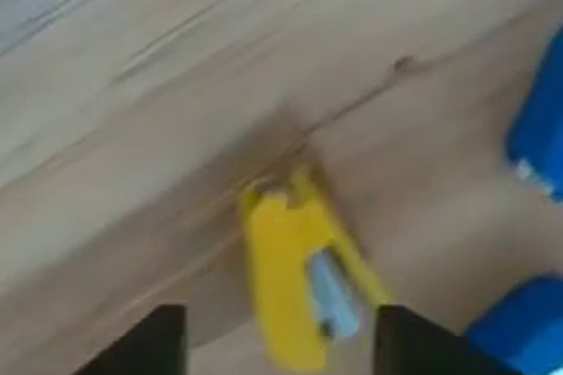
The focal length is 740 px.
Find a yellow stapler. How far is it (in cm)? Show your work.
Location: (312, 276)
Opposite edges: (252, 297), (349, 237)
Size in pixels = √((349 - 252)² + (297 - 237)²) = 114 px
Physical size ≈ 2.3 cm
Distance from the camera = focal length · physical size / size in pixels = 740 · 2.3 / 114 = 14.9 cm
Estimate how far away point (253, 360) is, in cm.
17.0
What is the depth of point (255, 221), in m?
0.143
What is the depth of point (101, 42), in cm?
14.7
